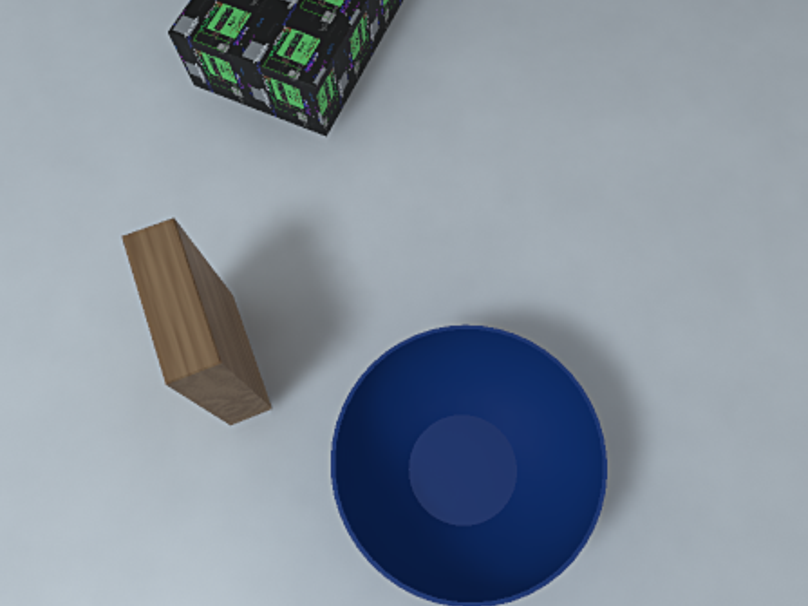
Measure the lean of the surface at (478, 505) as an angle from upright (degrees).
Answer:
90
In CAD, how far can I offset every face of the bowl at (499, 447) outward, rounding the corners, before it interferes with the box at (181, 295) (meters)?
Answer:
0.051
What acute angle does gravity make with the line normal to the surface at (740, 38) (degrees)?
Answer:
0
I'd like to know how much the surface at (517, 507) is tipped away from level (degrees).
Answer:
43
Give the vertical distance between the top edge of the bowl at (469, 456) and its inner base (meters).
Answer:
0.057
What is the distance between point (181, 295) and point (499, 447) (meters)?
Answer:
0.200
